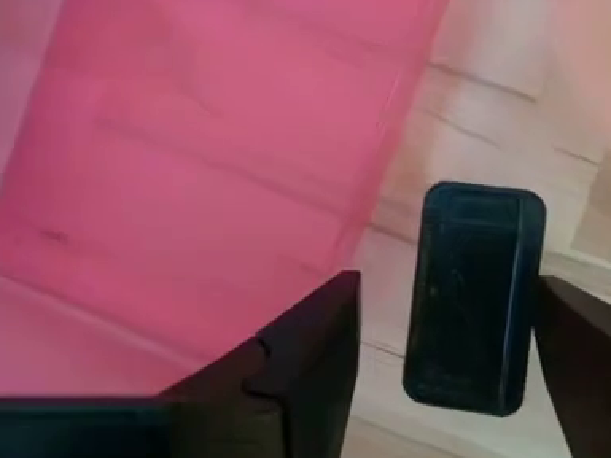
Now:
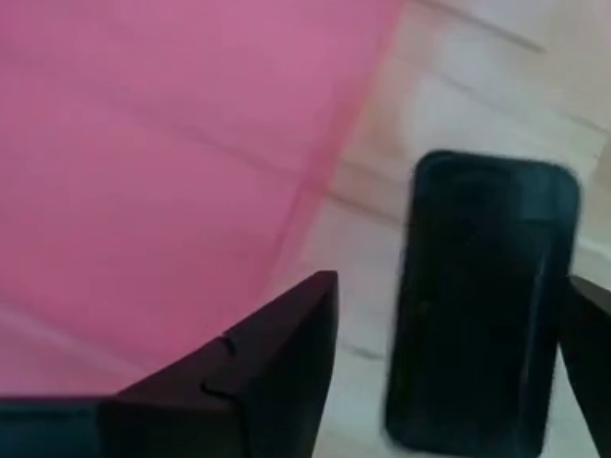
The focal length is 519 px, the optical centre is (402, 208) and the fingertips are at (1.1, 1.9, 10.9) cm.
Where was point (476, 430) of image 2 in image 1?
[470, 389]
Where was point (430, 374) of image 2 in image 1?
[434, 340]
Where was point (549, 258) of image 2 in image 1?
[522, 259]
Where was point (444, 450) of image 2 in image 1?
[447, 404]
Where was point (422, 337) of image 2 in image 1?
[428, 315]
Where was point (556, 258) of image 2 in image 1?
[528, 260]
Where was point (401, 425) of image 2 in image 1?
[415, 382]
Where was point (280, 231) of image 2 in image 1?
[329, 257]
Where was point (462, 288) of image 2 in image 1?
[457, 279]
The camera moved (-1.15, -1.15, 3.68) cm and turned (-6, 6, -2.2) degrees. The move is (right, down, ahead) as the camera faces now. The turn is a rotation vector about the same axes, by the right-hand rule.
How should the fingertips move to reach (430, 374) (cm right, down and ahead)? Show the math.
Match in image 1: (434, 340)
Lens distortion: small
Corrected for the turn = (434, 340) rotated by (6, -6, 2.2) degrees = (376, 283)
Disparity in y = 283 - 374 = -91 px
Pixels from centre = 283 - 208 = 75 px
Depth = (focal length * move down - pixels from centre * move ahead) / disparity = (519 * (-1.15) - 75 * 3.68) / (-91) = (-596.85 - 276) / (-91) = -872.85 / (-91) = 9.6 cm
Right of the camera = (x - centre x) * depth / focal length = (430 - 402) * 9.6 / 519 = 0.5 cm
Down from the camera = (y - centre y) * depth / focal length = (374 - 208) * 9.6 / 519 = 3.1 cm
Offset = (right, down, depth) - fingertips = (0.5, 3.1, 9.6) - (1.1, 1.9, 10.9) = (-0.6, 1.2, -1.3) cm
Is that point where the fingertips would close? yes
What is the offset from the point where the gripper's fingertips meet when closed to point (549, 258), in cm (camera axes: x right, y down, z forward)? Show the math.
Match in image 1: (522, 259)
Lens distortion: small
Corrected for the turn = (522, 259) rotated by (6, -6, 2.2) degrees = (464, 207)
Disparity in x = 464 - 549 = -85 px
Pixels from centre = 464 - 402 = 62 px
Depth = (focal length * move right - pixels from centre * move ahead) / disparity = (519 * (-1.15) - 62 * 3.68) / (-85) = (-596.85 - 228.16) / (-85) = -825.01 / (-85) = 9.7 cm
Right of the camera = (x - centre x) * depth / focal length = (549 - 402) * 9.7 / 519 = 2.7 cm
Down from the camera = (y - centre y) * depth / focal length = (258 - 208) * 9.7 / 519 = 0.9 cm
Offset = (right, down, depth) - fingertips = (2.7, 0.9, 9.7) - (1.1, 1.9, 10.9) = (1.6, -1.0, -1.2) cm
Is that point where the fingertips would close? maybe
